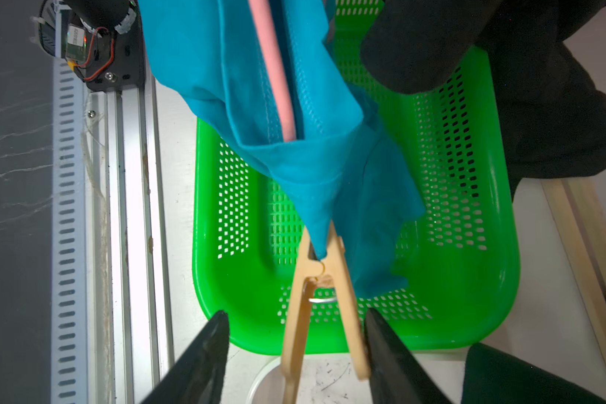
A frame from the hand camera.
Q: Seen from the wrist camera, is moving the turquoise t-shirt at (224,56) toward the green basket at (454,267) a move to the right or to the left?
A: right
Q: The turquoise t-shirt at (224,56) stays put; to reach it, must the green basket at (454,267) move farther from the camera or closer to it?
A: closer
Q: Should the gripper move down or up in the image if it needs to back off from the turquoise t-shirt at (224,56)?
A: down
